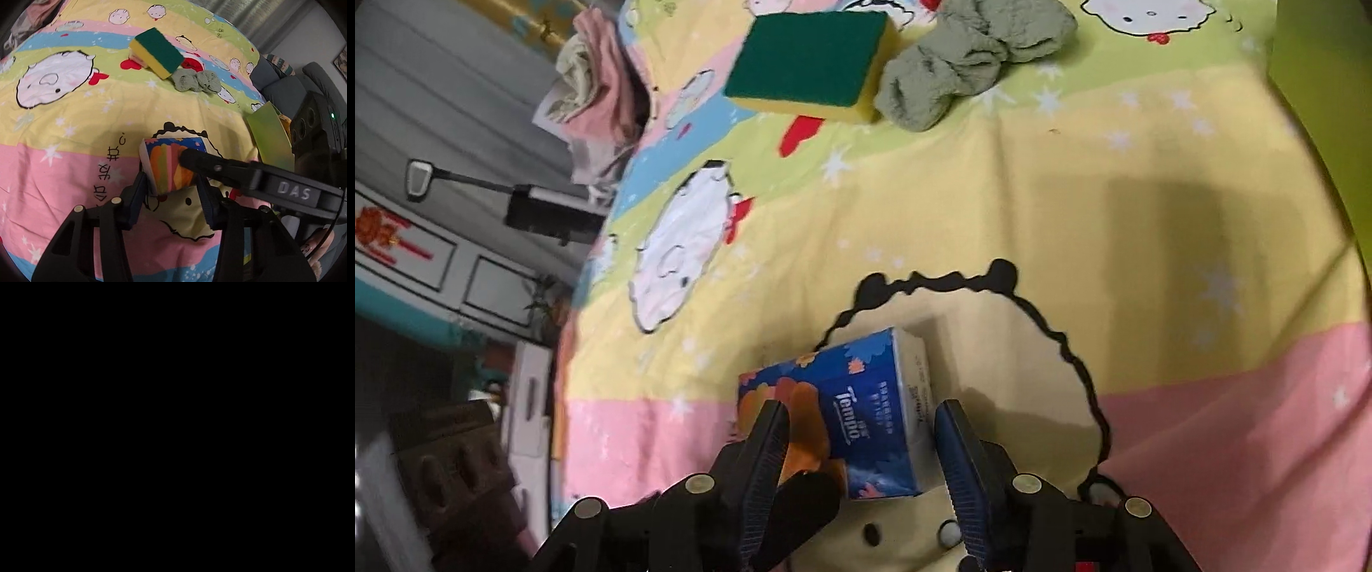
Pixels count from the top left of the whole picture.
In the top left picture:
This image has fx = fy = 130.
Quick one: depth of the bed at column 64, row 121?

About 111 mm.

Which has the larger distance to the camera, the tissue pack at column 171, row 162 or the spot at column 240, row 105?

The spot at column 240, row 105.

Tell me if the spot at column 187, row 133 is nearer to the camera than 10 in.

yes

